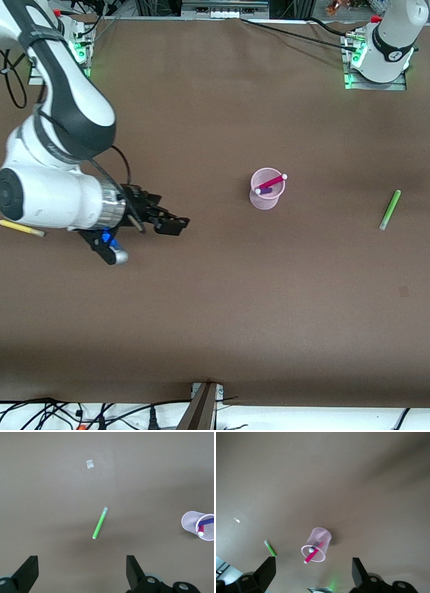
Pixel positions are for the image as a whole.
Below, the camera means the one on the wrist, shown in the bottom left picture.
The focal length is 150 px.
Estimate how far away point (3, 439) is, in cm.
56.9
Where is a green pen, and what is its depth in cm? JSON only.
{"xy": [99, 523], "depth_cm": 57.7}
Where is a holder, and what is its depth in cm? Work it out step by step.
Position in the image: (185, 523)
Endpoints: (196, 535), (200, 513)
Span in pixels = sqrt((200 - 196)^2 + (535 - 513)^2) = 22 px
Physical span ≈ 7.9 cm
Distance from the camera = focal length * physical span / span in pixels = 150 * 7.9 / 22 = 53.9 cm
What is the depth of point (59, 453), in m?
0.567
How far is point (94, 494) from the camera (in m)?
0.577
